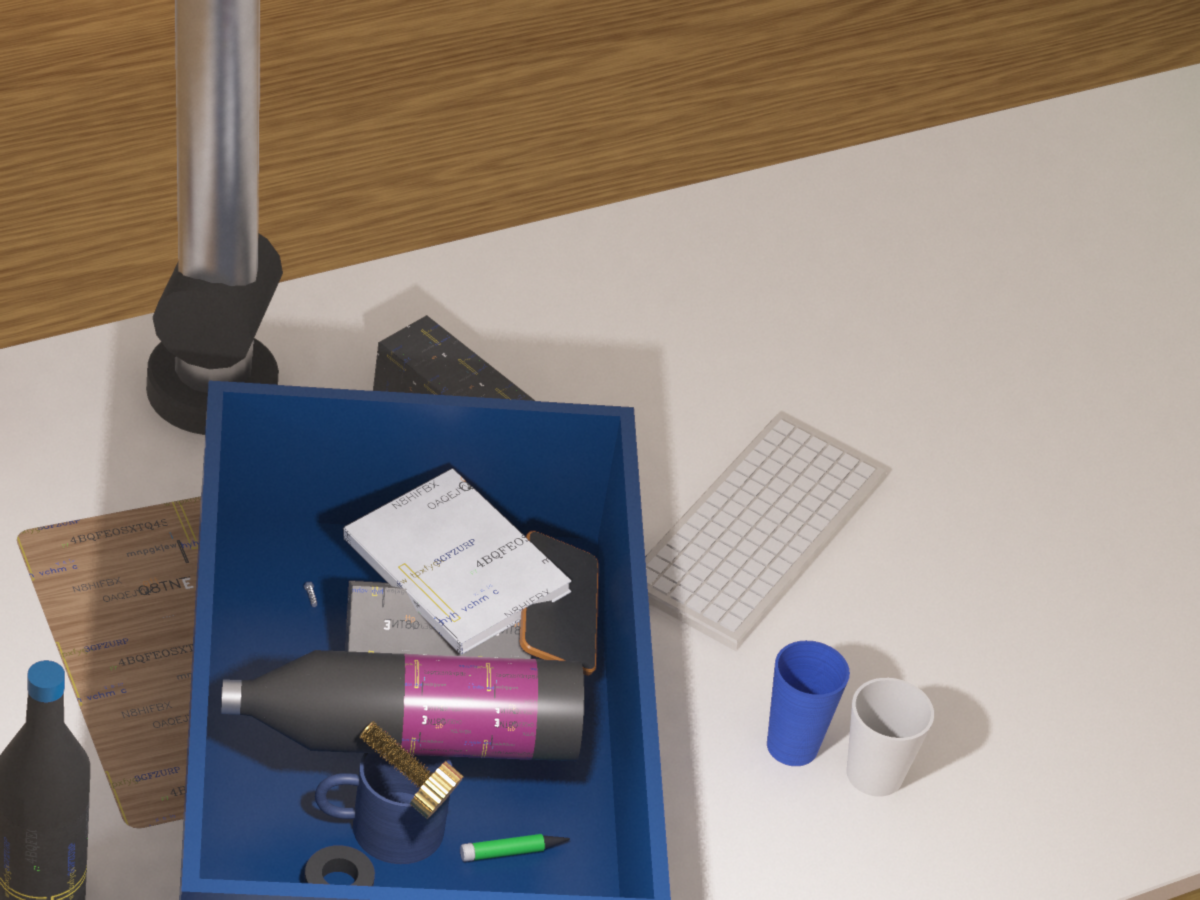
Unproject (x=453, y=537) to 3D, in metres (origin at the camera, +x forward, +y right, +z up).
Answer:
(3.151, -0.135, -0.080)

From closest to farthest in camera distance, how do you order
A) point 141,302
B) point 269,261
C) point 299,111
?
point 269,261 → point 141,302 → point 299,111

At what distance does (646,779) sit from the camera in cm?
290.9

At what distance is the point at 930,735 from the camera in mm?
3217

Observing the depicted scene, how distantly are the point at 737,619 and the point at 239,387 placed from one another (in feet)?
1.714

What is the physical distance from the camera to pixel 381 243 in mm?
4709

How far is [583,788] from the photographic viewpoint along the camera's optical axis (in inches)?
122.50

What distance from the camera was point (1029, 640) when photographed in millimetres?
3322

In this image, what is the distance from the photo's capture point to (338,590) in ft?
10.655

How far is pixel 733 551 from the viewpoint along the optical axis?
3.337m

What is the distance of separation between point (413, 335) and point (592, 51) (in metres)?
1.744

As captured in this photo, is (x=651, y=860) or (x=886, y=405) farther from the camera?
(x=886, y=405)

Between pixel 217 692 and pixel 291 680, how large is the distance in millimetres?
204

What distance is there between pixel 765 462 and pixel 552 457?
0.273m

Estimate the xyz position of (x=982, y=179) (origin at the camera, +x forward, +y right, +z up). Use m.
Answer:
(3.825, 0.427, 0.302)

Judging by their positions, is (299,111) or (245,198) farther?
(299,111)

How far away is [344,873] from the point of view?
3007 mm
